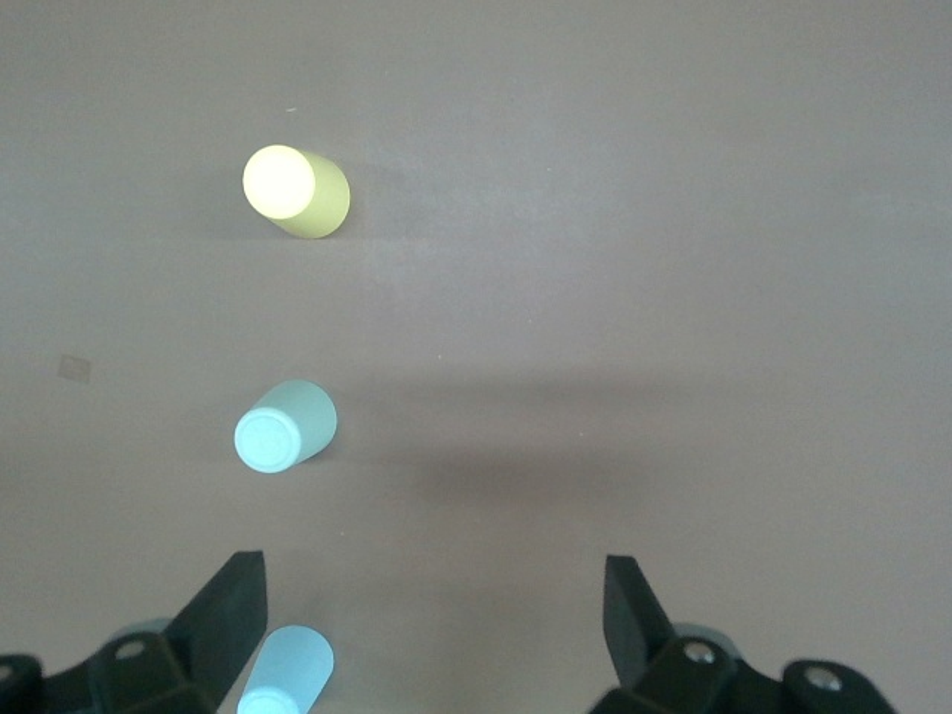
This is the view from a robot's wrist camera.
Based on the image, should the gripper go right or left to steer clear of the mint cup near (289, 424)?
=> right
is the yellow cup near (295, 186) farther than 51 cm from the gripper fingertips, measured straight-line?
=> nope
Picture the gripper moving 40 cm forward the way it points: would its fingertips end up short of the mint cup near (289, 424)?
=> nope
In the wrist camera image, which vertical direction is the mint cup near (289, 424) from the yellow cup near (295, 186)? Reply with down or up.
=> down
